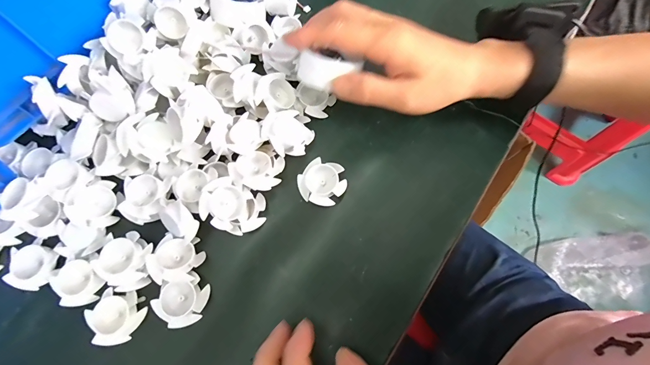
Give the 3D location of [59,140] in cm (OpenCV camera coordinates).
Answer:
(-24.6, -3.9, 29.2)

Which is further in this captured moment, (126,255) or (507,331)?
(507,331)

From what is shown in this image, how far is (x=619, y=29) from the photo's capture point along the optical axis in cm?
60.9

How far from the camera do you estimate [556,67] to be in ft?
0.77

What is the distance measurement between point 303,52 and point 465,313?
0.37 metres

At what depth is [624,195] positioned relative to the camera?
99.2 cm

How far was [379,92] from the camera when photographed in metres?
0.24

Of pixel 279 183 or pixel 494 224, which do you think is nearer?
pixel 279 183

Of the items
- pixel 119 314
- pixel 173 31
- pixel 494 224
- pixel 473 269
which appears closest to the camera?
pixel 119 314

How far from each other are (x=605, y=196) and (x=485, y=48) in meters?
1.09

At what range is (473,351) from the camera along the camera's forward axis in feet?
1.25

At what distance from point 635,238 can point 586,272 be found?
0.596 ft

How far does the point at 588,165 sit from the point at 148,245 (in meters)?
1.21

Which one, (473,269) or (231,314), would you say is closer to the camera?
(231,314)

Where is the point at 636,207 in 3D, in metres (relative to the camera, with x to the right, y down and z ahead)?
(0.970, 0.077, 0.980)

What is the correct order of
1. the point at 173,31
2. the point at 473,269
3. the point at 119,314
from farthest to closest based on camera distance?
1. the point at 473,269
2. the point at 173,31
3. the point at 119,314

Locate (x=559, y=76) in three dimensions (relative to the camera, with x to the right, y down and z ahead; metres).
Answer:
(0.175, -0.079, 0.235)

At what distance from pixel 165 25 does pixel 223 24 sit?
2.06 inches

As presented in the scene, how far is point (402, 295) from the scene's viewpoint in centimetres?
25.4

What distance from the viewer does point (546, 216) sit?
1013mm

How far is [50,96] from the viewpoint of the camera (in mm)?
258

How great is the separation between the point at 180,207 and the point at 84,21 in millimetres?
197

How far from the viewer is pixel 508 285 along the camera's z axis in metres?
0.41
